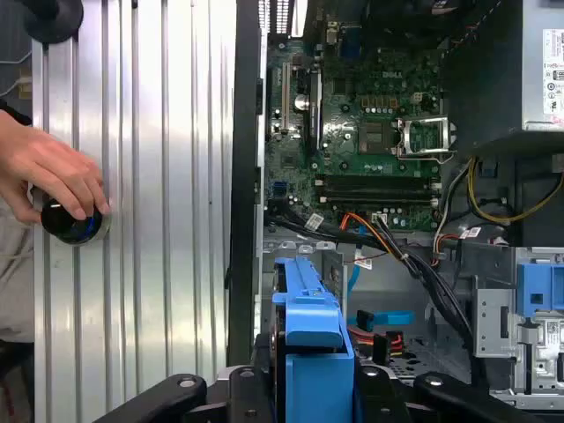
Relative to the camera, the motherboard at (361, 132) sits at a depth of 45.6 cm.
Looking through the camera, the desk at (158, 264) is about 46.9 cm away.
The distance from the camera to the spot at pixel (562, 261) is 30.6 cm.
